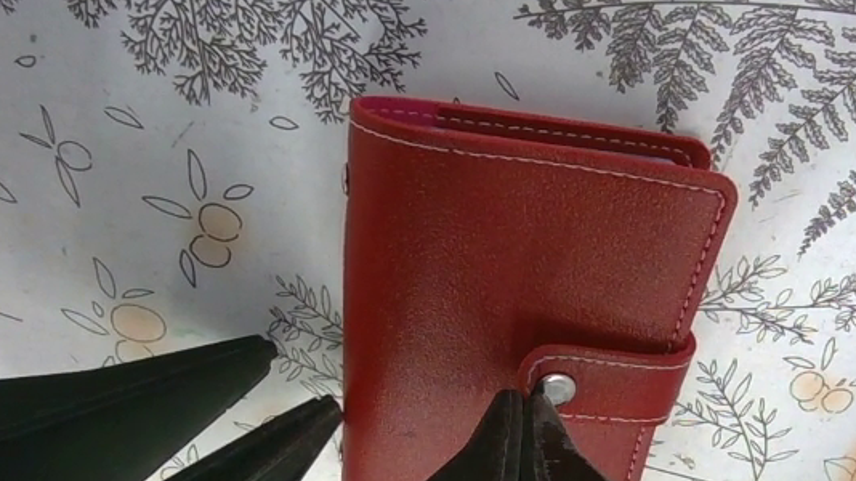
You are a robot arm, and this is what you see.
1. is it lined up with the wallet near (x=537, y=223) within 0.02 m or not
No
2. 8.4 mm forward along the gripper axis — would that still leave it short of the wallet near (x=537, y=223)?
Yes
